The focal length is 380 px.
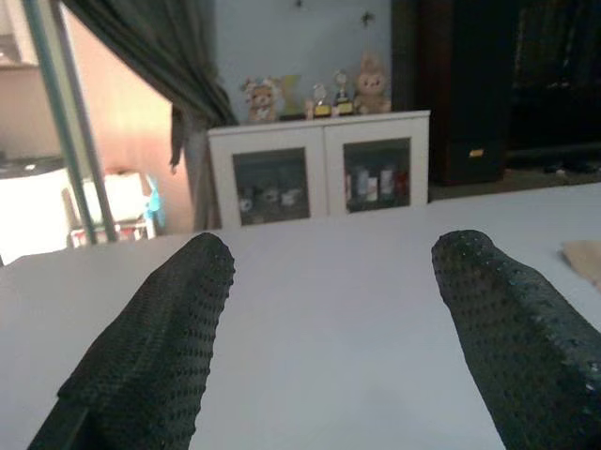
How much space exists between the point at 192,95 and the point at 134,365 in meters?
1.312

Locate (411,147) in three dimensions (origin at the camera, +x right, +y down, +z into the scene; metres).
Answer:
(0.346, -0.247, 1.191)

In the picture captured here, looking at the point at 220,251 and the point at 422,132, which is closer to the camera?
the point at 220,251

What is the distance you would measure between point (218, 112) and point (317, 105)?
34.2 cm

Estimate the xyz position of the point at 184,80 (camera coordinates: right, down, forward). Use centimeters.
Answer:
(-38.0, -47.5, 122.8)

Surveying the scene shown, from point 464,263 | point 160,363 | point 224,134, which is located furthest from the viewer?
point 224,134

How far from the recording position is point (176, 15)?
3.796 ft

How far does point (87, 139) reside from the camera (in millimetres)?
1254

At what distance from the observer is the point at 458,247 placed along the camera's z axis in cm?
9.4

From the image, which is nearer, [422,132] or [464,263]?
[464,263]

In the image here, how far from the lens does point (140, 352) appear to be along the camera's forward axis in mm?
62

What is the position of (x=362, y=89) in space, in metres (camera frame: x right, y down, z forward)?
(0.215, -0.488, 1.350)

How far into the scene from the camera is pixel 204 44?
1.192 meters

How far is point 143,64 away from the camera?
1184 mm

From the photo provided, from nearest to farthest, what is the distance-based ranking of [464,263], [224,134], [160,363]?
[160,363] → [464,263] → [224,134]

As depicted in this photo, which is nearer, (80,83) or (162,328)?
(162,328)

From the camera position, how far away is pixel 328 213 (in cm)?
119.0

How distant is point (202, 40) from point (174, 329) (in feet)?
4.251

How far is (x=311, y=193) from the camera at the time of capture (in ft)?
3.806

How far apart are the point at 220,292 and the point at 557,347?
0.071m

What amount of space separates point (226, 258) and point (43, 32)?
1.429m

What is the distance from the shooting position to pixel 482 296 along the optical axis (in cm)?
8.1
